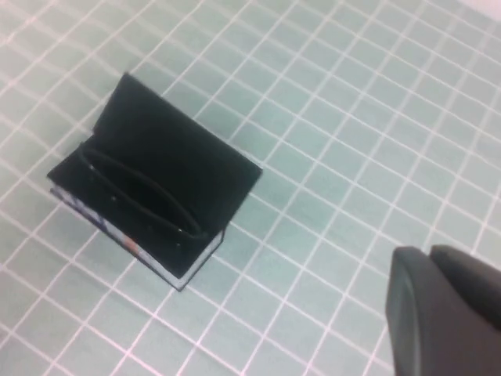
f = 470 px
the case at <184, 160> span across:
6.5 inches
the case at <184, 160> depth:
17.4 inches
